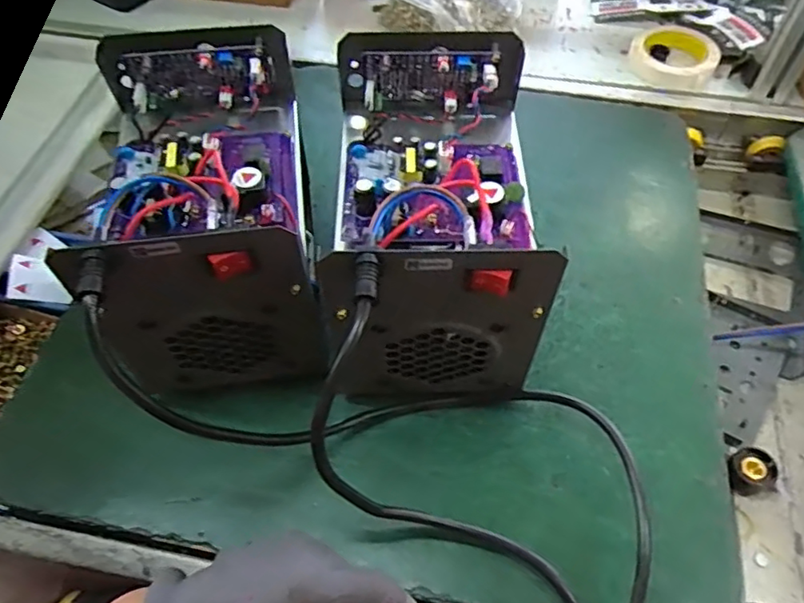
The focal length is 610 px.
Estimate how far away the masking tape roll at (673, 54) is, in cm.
77.0
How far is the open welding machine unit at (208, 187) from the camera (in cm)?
50.7
